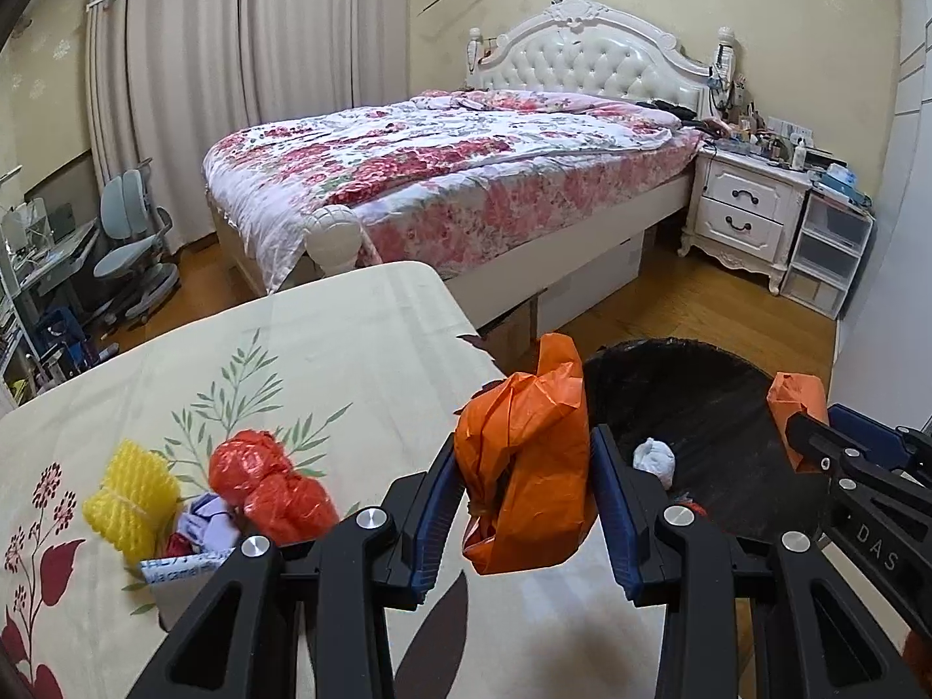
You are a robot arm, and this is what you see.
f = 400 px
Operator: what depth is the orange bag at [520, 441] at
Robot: About 9.8 cm from the camera.
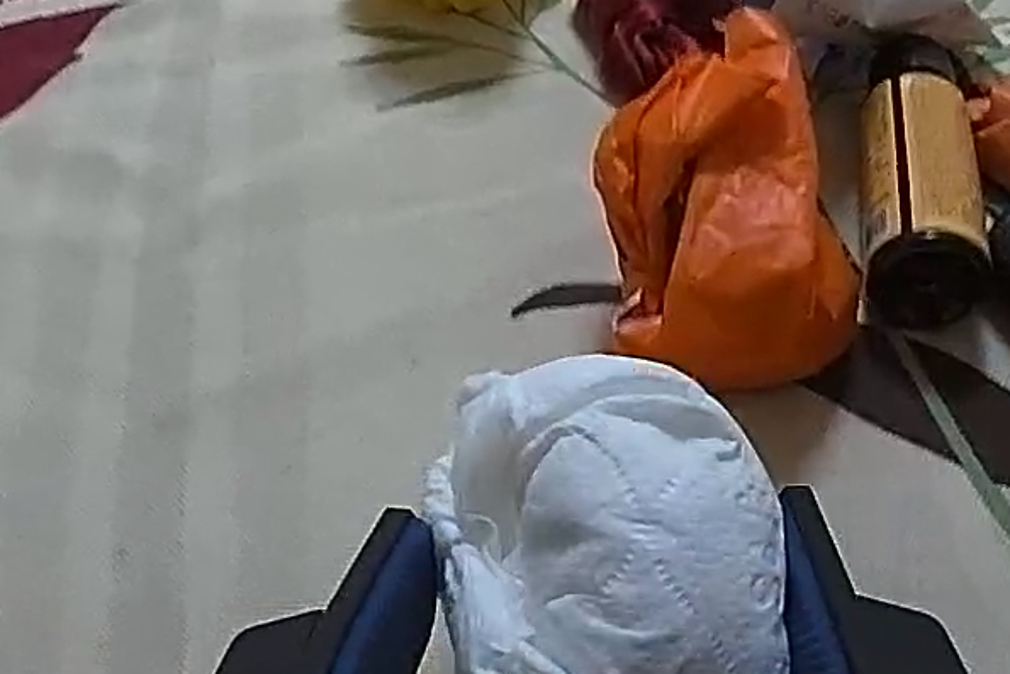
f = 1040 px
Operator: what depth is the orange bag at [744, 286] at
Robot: About 15.7 cm from the camera.
